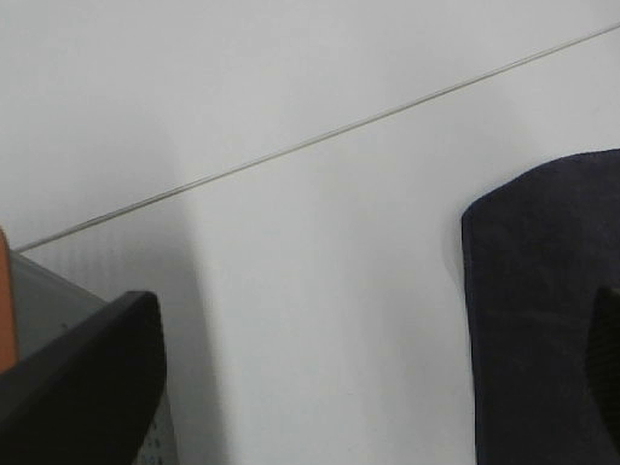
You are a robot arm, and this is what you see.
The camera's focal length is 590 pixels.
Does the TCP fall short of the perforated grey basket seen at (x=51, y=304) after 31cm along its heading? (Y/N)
N

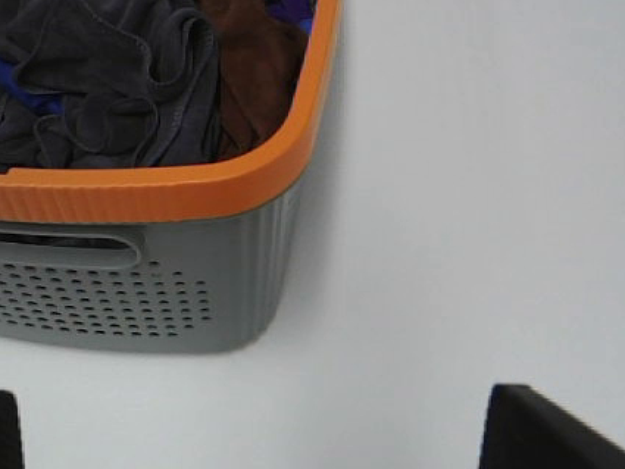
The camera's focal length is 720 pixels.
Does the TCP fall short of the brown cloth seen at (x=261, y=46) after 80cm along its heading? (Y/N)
N

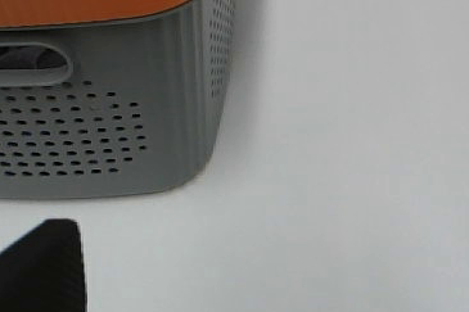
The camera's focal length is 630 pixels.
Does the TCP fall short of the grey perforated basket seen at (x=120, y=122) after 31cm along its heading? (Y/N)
N

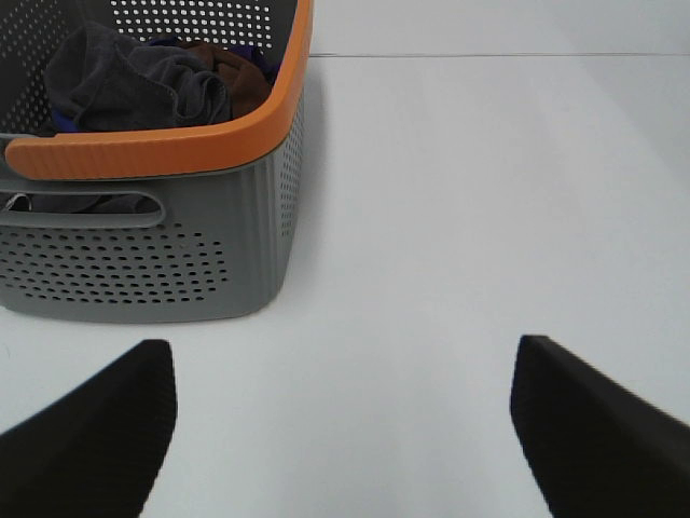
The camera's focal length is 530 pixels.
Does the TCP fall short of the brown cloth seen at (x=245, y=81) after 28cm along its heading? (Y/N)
Y

